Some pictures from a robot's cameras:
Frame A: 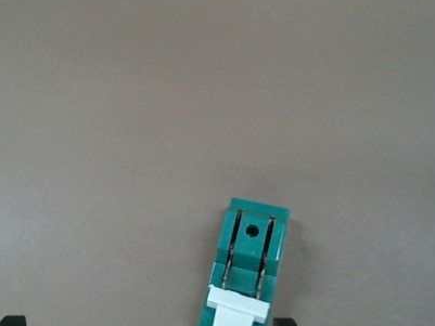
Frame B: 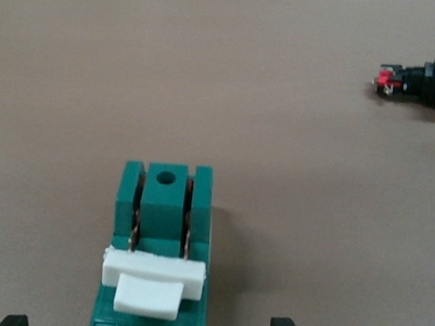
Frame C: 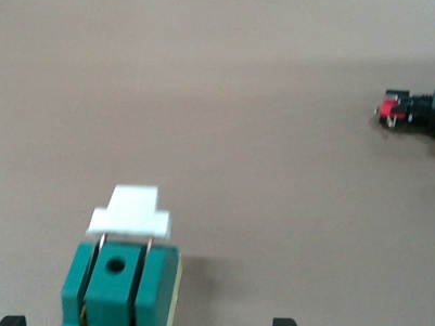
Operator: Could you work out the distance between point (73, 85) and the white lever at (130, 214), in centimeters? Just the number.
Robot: 21
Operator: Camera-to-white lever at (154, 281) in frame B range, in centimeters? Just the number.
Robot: 15
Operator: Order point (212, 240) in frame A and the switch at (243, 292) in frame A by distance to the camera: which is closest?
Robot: switch at (243, 292) in frame A
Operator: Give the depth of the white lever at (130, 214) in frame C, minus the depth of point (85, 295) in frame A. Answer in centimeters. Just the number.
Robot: -11
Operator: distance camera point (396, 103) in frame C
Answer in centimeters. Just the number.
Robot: 31
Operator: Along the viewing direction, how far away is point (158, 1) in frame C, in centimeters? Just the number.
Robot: 48
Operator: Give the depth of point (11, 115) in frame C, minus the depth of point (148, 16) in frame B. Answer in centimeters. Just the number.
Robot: -11
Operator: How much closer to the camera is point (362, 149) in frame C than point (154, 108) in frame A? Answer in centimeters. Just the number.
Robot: 8
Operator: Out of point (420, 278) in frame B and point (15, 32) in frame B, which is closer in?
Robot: point (420, 278) in frame B
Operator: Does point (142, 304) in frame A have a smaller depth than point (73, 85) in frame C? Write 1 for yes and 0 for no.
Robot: 1
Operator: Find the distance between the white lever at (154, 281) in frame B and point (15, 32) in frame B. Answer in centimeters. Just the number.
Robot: 36
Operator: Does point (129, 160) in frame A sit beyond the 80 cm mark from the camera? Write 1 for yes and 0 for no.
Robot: 0
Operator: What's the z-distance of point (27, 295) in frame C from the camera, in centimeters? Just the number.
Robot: 22
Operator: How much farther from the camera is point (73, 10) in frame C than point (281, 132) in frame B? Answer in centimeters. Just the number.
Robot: 17
